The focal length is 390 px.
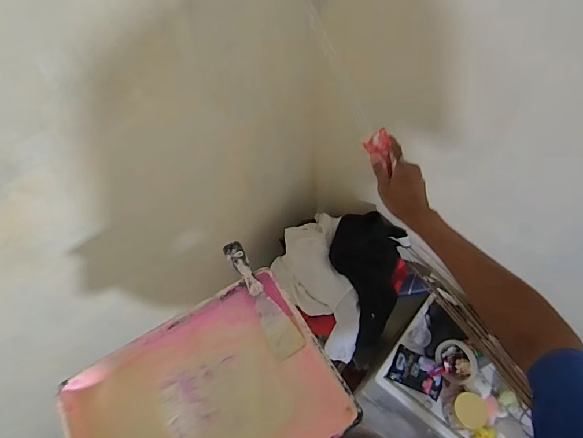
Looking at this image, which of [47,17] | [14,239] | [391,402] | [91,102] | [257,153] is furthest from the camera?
[391,402]

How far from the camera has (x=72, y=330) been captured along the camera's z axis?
95.9 centimetres

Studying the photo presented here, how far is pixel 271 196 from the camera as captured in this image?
1.261 metres

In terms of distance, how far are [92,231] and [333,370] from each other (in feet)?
2.066

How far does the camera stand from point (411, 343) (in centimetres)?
121.6

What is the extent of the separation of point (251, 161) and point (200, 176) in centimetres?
16.2

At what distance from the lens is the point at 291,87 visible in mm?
975

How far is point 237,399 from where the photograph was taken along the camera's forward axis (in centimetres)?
58.0

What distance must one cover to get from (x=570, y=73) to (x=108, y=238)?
0.978 m

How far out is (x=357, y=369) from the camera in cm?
211.3

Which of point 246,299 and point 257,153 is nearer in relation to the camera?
point 246,299

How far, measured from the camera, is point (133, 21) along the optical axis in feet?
2.009

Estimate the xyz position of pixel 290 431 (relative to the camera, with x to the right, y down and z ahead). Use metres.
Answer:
(0.000, 0.300, 0.541)

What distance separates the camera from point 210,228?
115.0 centimetres

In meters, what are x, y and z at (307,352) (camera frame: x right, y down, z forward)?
(0.026, 0.205, 0.589)

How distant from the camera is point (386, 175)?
1.930 ft

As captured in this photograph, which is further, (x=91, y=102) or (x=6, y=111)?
(x=91, y=102)

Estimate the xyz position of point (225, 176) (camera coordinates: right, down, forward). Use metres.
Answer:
(-0.181, -0.117, 1.077)

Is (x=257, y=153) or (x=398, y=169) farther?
(x=257, y=153)

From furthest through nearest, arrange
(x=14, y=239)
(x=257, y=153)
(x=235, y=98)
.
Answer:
(x=257, y=153) → (x=235, y=98) → (x=14, y=239)

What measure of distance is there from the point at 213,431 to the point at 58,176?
504 millimetres

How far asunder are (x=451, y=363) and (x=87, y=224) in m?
1.056

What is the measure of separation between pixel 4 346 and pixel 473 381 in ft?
3.891
